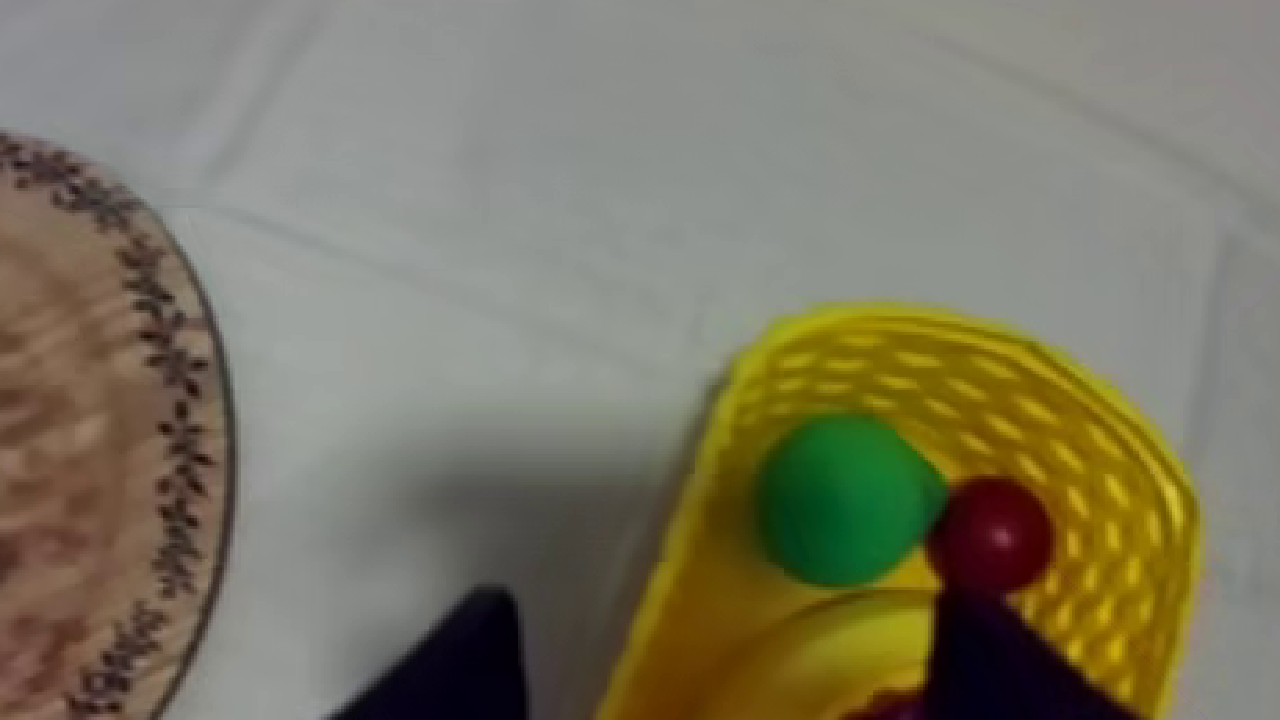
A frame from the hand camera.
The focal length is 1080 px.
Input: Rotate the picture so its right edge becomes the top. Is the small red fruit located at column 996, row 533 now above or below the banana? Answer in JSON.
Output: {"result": "above"}
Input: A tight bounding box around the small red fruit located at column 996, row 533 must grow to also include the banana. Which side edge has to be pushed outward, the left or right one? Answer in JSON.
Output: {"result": "left"}
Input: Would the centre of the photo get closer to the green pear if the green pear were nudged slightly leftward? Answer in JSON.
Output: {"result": "yes"}
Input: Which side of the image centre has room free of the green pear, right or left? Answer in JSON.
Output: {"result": "left"}
